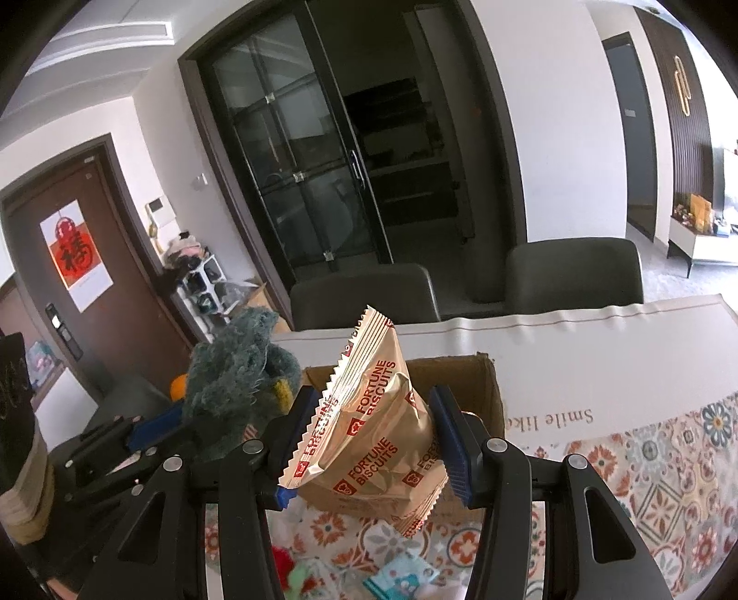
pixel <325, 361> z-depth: 61.4 cm.
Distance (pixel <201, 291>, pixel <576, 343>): 201.1 cm.
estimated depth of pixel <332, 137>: 122.8 cm.
